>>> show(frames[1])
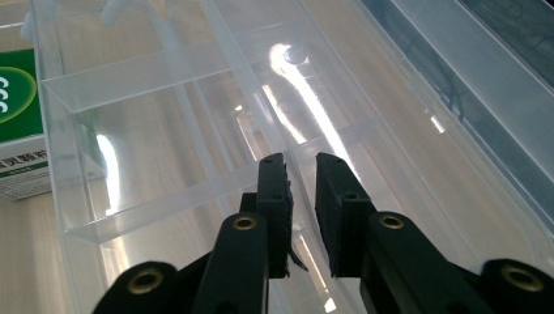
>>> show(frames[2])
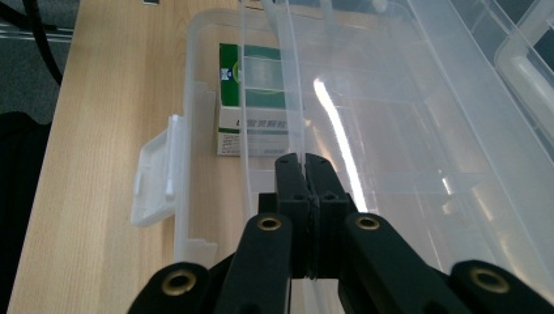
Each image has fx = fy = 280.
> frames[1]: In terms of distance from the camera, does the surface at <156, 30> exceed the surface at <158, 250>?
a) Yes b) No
a
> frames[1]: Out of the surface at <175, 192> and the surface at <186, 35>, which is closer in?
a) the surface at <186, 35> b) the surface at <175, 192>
b
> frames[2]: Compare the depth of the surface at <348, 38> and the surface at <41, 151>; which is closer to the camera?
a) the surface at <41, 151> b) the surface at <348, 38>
b
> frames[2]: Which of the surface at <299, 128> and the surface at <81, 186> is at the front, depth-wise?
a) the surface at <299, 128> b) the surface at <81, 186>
a
